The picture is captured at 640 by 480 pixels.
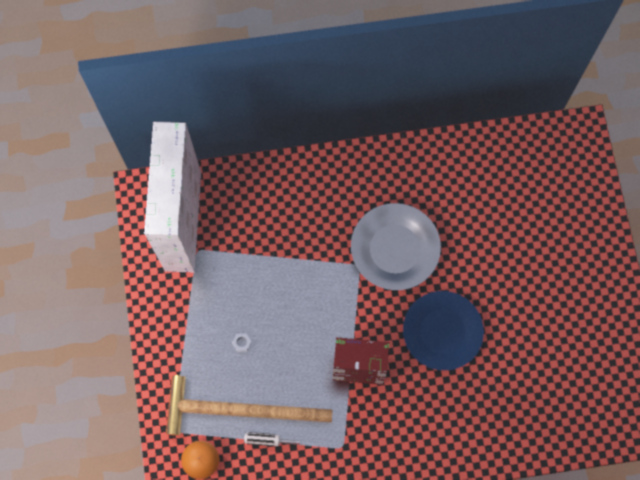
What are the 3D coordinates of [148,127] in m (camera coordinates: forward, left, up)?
(2.412, 0.361, 0.237)

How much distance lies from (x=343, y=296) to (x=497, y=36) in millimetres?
587

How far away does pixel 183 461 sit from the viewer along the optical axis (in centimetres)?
209.9

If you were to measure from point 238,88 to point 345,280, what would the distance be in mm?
439

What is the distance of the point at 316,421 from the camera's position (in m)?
2.155

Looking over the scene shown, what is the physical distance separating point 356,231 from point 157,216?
0.438 metres

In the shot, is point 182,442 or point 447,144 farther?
point 447,144

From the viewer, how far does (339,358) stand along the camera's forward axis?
6.684ft

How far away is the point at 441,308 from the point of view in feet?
7.291

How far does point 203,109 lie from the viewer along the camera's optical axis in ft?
7.749

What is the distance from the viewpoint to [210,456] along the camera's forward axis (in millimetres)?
2093

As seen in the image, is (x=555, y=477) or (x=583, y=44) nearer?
(x=583, y=44)

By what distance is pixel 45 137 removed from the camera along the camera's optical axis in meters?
2.979

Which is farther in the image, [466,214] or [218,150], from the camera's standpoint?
[218,150]

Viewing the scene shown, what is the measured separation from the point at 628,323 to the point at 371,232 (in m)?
0.528

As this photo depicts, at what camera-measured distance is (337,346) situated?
2043mm

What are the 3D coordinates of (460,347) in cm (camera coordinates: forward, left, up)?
(220.2, -27.0, -20.7)
